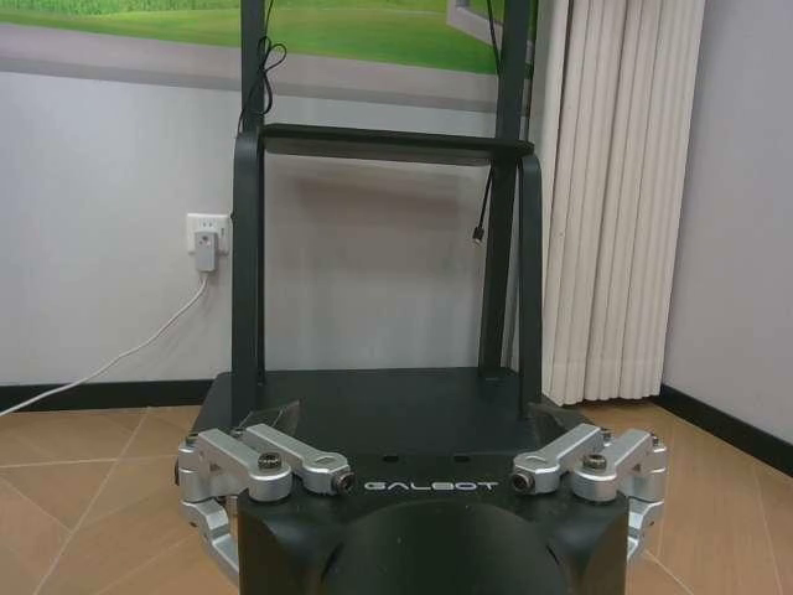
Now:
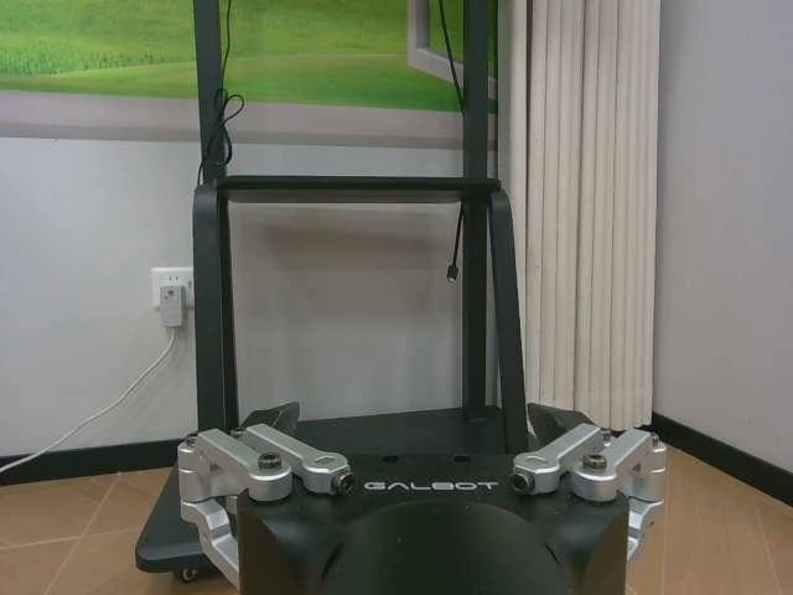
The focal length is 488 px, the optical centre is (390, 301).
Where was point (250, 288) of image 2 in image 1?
[281, 238]
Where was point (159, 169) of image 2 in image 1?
[198, 116]
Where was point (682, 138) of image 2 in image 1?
[717, 113]
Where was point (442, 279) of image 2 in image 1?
[467, 241]
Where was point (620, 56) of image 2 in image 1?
[662, 25]
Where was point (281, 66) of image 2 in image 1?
[322, 18]
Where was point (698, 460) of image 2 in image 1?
[702, 430]
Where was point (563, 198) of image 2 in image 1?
[592, 168]
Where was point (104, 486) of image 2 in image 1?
[137, 417]
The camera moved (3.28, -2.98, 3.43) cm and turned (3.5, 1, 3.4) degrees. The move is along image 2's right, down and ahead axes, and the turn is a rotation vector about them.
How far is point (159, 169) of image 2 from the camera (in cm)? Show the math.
Match in image 1: (198, 116)
Lens distortion: small
With the camera's turn undone = (198, 116) rotated by (-3.5, -1, -3.4) degrees = (182, 160)
Shift in x = 182 - 159 = 23 px
Pixels from centre = 182 - 390 = -208 px
Depth = (focal length * move right - pixels from centre * move ahead) / shift = (488 * 3.28 - (-208) * 3.43) / 23 = (1600.64 - (-713.44)) / 23 = 2314.08 / 23 = 100.6 cm
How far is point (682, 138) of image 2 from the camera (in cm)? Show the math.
Match in image 1: (717, 113)
Lens distortion: small
With the camera's turn undone = (717, 113) rotated by (-3.5, -1, -3.4) degrees = (687, 130)
Shift in y = 130 - 138 = -8 px, too small to triangulate
Depth by eye: about 106.9 cm
